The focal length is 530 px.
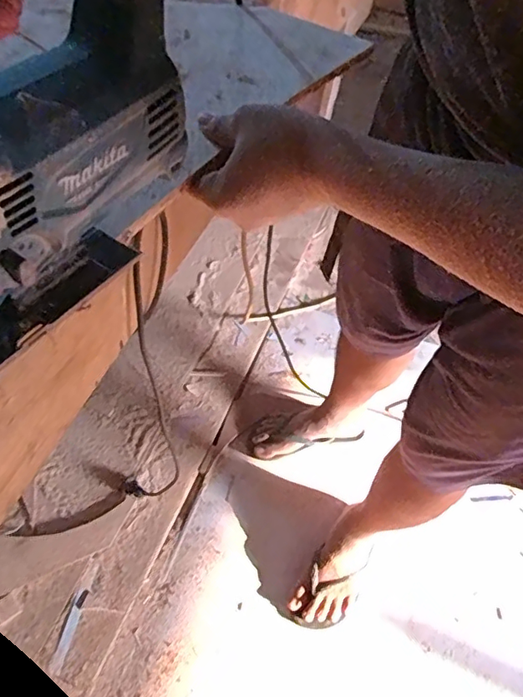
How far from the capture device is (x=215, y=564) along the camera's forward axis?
3.300 ft

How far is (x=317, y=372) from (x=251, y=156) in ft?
3.25

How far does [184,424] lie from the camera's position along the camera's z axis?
1159 mm

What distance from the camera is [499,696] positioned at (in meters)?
0.92

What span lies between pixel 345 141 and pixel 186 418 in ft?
2.99

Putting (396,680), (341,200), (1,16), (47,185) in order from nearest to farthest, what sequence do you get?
1. (1,16)
2. (47,185)
3. (341,200)
4. (396,680)

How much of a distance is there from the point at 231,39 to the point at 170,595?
87.8 centimetres

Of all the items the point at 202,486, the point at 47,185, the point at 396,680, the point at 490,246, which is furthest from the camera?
the point at 202,486

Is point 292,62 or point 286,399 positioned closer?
point 292,62

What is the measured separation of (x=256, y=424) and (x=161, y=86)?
0.95 metres

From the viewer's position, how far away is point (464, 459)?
58.7 cm

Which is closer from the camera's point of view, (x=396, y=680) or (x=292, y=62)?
(x=292, y=62)

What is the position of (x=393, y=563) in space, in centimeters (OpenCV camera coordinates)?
(25.6, 41.8, 103.3)

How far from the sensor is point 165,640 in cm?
91.1

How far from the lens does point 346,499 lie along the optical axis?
1.11m

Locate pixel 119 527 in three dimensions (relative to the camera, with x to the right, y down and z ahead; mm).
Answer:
(-267, 338, 1003)

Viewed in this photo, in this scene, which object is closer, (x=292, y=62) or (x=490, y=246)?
(x=490, y=246)

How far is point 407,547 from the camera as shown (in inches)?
41.53

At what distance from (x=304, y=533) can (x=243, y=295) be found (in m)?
0.62

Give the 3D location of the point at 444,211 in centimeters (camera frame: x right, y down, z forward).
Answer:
(10.0, -7.4, 29.0)

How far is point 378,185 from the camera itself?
1.025 feet

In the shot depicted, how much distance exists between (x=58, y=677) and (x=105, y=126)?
35.15 inches

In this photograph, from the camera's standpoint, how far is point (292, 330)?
54.38 inches
